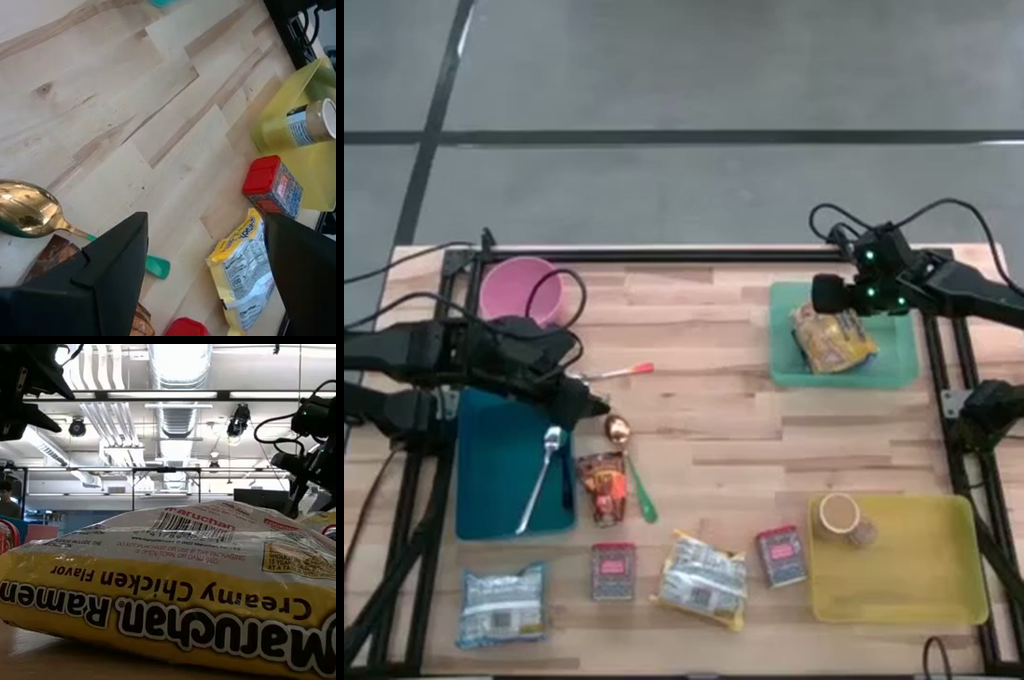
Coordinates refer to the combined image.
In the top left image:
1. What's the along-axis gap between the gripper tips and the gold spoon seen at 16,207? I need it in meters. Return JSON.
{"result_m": 0.108}
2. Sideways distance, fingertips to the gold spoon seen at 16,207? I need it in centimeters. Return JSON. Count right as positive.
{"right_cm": -13.6}
